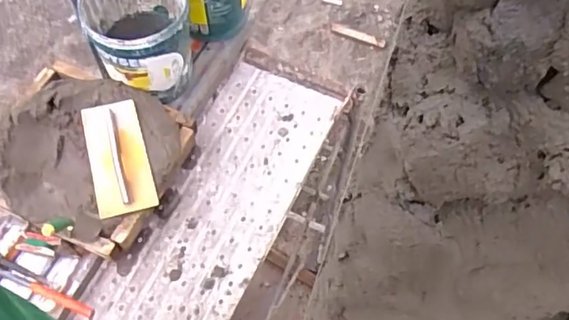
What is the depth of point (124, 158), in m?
1.51
